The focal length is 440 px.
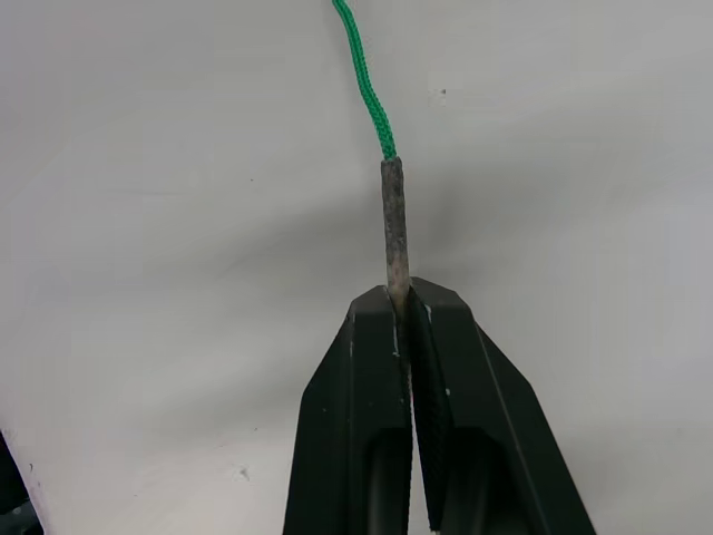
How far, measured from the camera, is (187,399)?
11.1cm

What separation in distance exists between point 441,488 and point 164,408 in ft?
0.254

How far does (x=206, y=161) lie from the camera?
0.112m

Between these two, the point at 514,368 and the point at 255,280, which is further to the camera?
the point at 255,280

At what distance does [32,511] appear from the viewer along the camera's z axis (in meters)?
0.107

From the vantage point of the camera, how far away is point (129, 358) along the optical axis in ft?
0.361

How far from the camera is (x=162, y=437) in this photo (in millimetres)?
110

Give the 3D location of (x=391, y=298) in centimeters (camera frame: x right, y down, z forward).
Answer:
(0.7, 0.7, 9.2)

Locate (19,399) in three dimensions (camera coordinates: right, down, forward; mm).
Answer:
(-85, 34, 107)

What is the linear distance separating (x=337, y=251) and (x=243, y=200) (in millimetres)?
28

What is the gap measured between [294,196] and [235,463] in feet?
0.231

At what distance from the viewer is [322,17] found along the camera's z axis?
11.2cm

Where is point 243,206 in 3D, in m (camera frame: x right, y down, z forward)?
(-0.030, -0.015, 0.113)

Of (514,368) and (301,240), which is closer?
(514,368)

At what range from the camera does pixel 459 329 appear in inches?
2.83

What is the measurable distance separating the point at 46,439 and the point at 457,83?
0.462 feet

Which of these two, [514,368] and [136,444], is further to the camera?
[136,444]

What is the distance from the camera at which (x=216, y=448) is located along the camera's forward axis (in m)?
0.111

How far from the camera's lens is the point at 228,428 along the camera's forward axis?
11.1 centimetres
